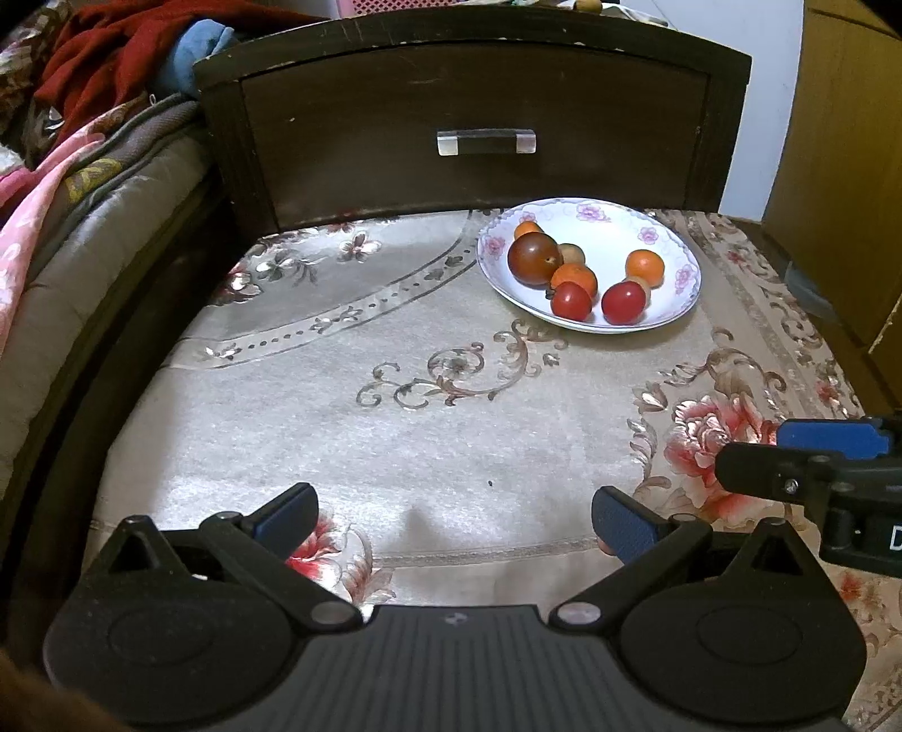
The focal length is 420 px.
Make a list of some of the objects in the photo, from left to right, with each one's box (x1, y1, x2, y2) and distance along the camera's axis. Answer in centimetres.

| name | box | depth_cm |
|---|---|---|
| beige mattress | [88, 211, 902, 730] | 24.4 |
| dark wooden headboard | [195, 6, 750, 239] | 31.4 |
| wooden cabinet | [242, 42, 708, 226] | 32.6 |
| white floral plate | [477, 198, 701, 333] | 34.7 |
| dark brown tomato | [507, 231, 563, 286] | 29.3 |
| orange tomato | [550, 263, 598, 298] | 28.0 |
| red tomato | [551, 282, 592, 322] | 26.3 |
| red tomato | [601, 280, 647, 325] | 26.3 |
| orange tomato | [625, 249, 665, 288] | 29.2 |

